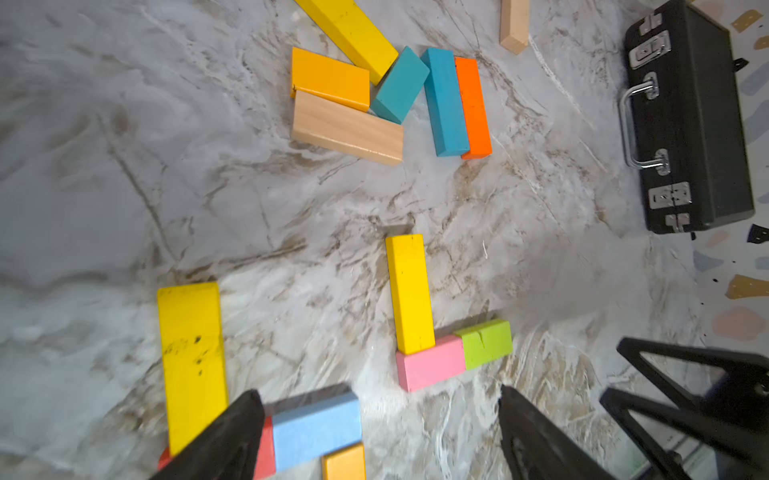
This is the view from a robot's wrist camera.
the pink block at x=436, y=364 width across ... 2.8 cm
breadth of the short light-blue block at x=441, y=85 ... 3.3 cm
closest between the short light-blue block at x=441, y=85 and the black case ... The short light-blue block
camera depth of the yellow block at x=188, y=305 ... 15.9 cm
